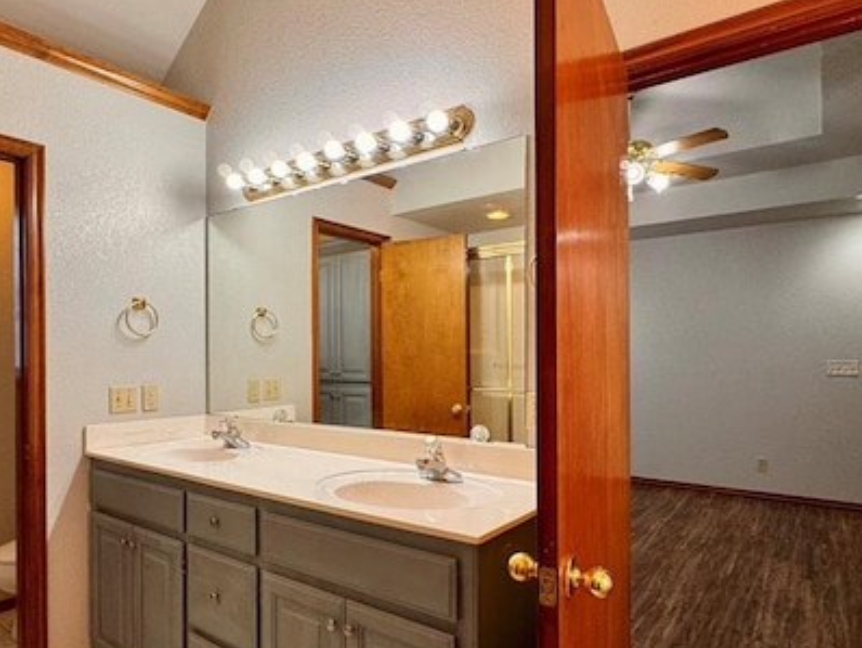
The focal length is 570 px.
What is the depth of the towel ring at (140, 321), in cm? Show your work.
Edges: (138, 296), (138, 341)
True size: about 19.3 cm
Size in the image = 341 - 296 = 45 px
Distance from the camera = focal length * true size / size in the image = 570 * 19.3 / 45 = 244.5 cm
